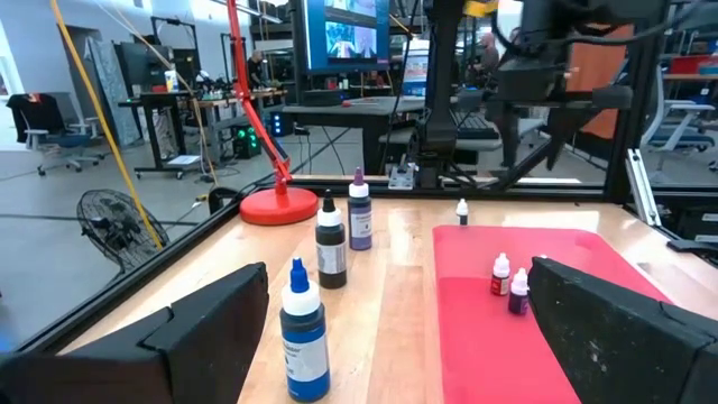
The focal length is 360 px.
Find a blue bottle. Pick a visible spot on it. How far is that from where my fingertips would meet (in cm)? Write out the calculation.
Where the fingertips would meet: at (395, 269), depth: about 11.0 cm
Blue bottle: at (303, 321), depth: about 26.6 cm
Forward = object depth - fingertip depth = 26.6 - 11.0 = 15.6 cm
Right of the fingertips: about -5.3 cm
Down from the fingertips: about 6.6 cm
Total distance = sqrt(forward^2 + right^2 + down^2) = sqrt(15.6^2 + (-5.3)^2 + 6.6^2) = 17.7 cm
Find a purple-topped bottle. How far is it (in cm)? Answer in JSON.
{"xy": [360, 202], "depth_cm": 51.6}
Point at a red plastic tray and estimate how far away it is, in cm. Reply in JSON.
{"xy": [499, 365], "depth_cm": 32.5}
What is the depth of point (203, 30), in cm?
448.3
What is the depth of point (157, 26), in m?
4.105
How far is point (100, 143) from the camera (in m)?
4.328
